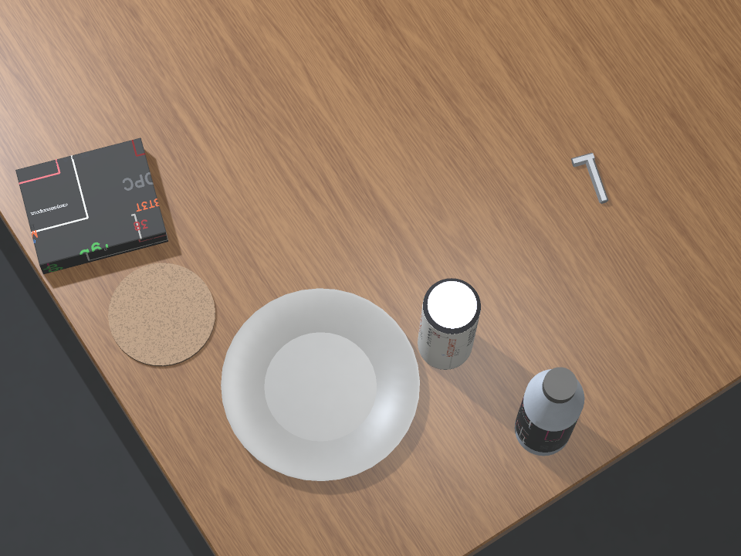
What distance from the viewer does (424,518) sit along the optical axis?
81.43 inches

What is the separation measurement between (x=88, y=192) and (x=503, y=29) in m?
0.451

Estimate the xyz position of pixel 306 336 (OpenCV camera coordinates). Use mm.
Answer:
(-62, 56, 2115)

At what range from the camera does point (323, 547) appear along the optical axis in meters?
2.058

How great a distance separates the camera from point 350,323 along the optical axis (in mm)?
2114

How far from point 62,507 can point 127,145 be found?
3.295 feet

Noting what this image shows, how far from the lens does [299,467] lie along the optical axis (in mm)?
2067

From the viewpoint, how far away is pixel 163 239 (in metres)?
2.133

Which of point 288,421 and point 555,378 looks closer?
point 555,378

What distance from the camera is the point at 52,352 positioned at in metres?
3.088

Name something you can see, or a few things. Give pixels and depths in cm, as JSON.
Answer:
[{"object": "bottle", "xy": [549, 411], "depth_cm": 196.0}, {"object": "hex key", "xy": [593, 174], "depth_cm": 216.5}]

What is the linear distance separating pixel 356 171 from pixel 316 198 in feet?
0.158

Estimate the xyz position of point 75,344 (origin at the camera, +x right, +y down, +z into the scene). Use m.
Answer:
(-0.416, 0.094, 3.092)

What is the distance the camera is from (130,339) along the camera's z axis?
2112 mm

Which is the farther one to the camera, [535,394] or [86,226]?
[86,226]

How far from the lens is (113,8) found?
221.9 cm

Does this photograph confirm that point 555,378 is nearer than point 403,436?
Yes

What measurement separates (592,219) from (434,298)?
244 mm
